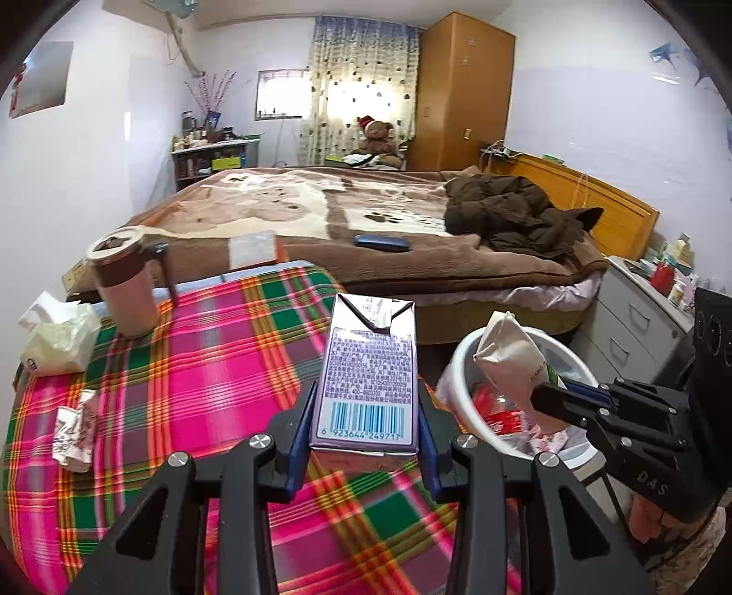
The brown mug near (x=126, y=286) is at a depth of 25.3 cm.
Between the purple milk carton near (x=369, y=375) and the plaid table near (x=206, y=366), the lens is nearest to the purple milk carton.
The z-distance from the camera to the bin near (x=462, y=366) is 31.8 cm.
Between the bed near (x=366, y=229) and the bag near (x=508, y=355), the one that lies farther from the camera is the bed.
